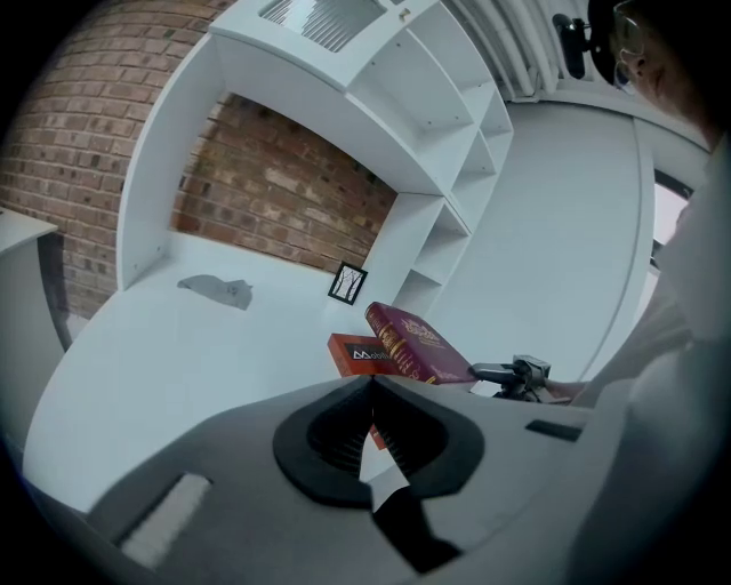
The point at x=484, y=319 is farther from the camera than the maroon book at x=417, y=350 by twenty-three inches.
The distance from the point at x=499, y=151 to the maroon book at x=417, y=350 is forty inches.
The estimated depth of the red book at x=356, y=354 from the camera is fourteen inches.
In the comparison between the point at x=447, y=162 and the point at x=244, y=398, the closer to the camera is the point at x=244, y=398.
